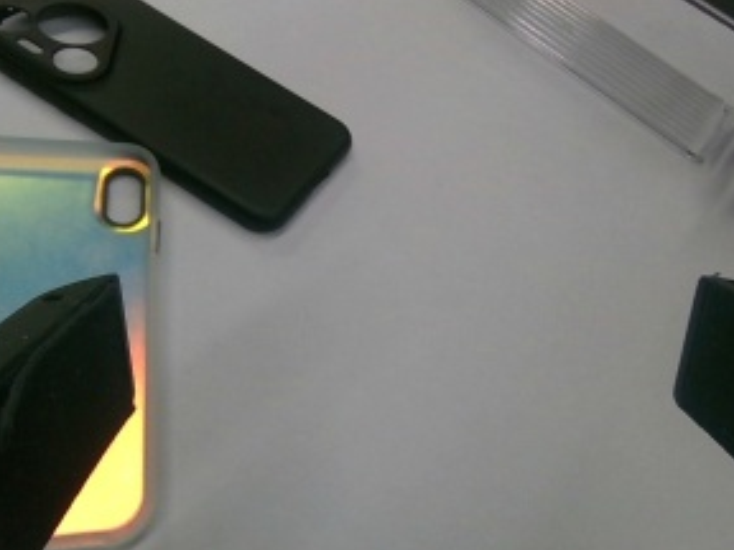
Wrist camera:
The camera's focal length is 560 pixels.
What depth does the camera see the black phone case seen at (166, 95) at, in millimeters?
Roughly 239mm

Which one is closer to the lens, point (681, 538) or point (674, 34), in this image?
Point (681, 538)

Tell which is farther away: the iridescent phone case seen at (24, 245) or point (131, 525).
The iridescent phone case seen at (24, 245)

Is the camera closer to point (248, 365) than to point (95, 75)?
Yes

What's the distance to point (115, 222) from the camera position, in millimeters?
Roughly 207mm

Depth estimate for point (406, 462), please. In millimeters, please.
Roughly 191mm

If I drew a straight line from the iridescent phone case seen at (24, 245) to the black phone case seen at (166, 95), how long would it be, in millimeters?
Roughly 90mm

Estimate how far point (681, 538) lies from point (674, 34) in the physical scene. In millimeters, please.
Roughly 393mm

